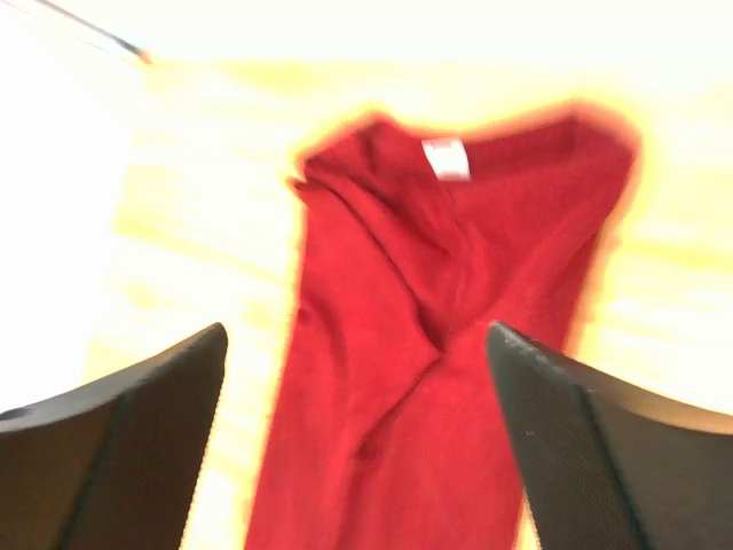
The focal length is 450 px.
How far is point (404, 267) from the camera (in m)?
0.332
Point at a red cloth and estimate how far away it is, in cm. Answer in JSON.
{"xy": [387, 455], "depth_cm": 33.2}
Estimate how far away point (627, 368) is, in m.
0.258
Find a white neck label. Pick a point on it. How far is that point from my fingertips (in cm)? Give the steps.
Where the fingertips would meet: pixel (358, 333), depth ≈ 14.9 cm
White neck label: pixel (447, 155), depth ≈ 32.3 cm
Forward = object depth − fingertip depth = 32.3 − 14.9 = 17.4 cm
Right of the fingertips ≈ 6.4 cm
Down from the fingertips ≈ -10.6 cm
Distance = √(forward² + right² + down²) = √(17.4² + 6.4² + (-10.6)²) = 21.4 cm
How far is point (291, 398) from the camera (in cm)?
38.7
